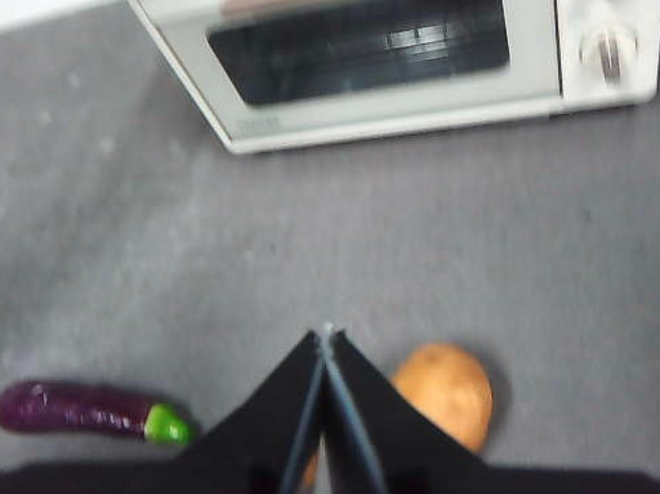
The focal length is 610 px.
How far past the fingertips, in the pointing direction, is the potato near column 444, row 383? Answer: 177 millimeters
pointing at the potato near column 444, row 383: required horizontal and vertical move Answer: 66 millimeters right, then 138 millimeters down
